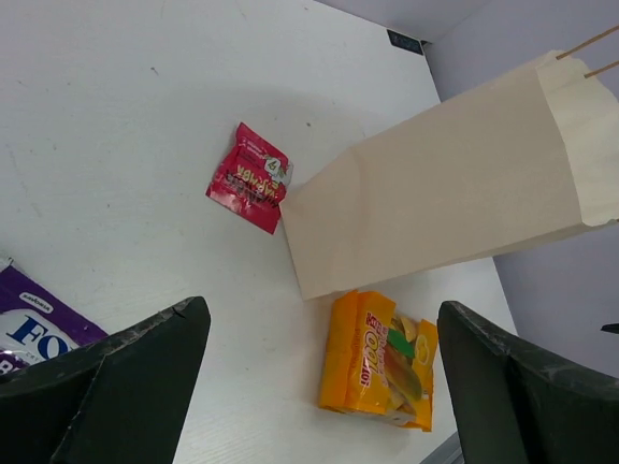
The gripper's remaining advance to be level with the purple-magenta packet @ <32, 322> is 7 cm.
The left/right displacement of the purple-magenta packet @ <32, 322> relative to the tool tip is 21 cm to the left.
